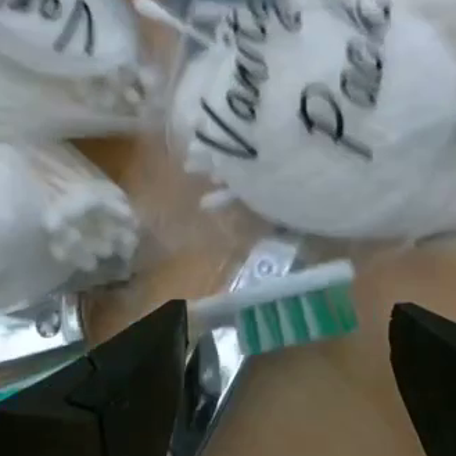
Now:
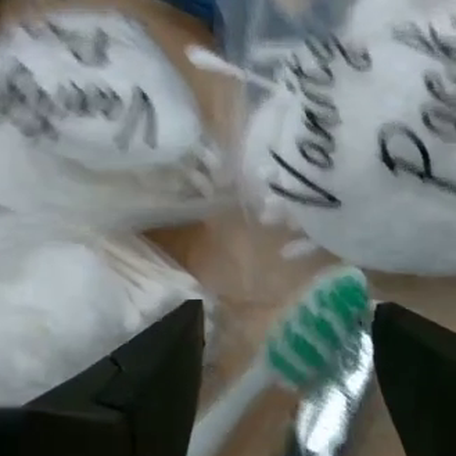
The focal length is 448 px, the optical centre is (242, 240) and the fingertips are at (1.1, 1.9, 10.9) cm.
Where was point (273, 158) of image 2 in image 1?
[202, 107]
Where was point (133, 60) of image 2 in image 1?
out of view
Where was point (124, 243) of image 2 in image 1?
[50, 149]
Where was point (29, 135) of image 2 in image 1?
out of view
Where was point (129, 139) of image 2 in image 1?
[67, 43]
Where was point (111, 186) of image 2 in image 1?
[43, 88]
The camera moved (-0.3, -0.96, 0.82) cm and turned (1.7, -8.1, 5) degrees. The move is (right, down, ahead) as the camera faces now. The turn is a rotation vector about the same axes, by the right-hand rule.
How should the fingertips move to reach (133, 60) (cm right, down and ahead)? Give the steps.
Same point in image 1: out of view, so can't triangulate
Depth: about 13.0 cm
Right of the camera = (x - centre x) * depth / focal length = (133 - 242) * 13.0 / 448 = -3.2 cm
Down from the camera = (y - centre y) * depth / focal length = (60 - 240) * 13.0 / 448 = -5.2 cm
Offset = (right, down, depth) - fingertips = (-3.2, -5.2, 13.0) - (1.1, 1.9, 10.9) = (-4.3, -7.1, 2.1) cm
Between the fingers? no
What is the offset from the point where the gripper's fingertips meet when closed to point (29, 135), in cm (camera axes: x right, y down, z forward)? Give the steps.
Same point in image 1: out of view, so can't triangulate
Depth: about 12.1 cm
Right of the camera = (x - centre x) * depth / focal length = (29 - 242) * 12.1 / 448 = -5.8 cm
Down from the camera = (y - centre y) * depth / focal length = (135 - 240) * 12.1 / 448 = -2.8 cm
Offset = (right, down, depth) - fingertips = (-5.8, -2.8, 12.1) - (1.1, 1.9, 10.9) = (-6.9, -4.7, 1.2) cm
Between the fingers? no
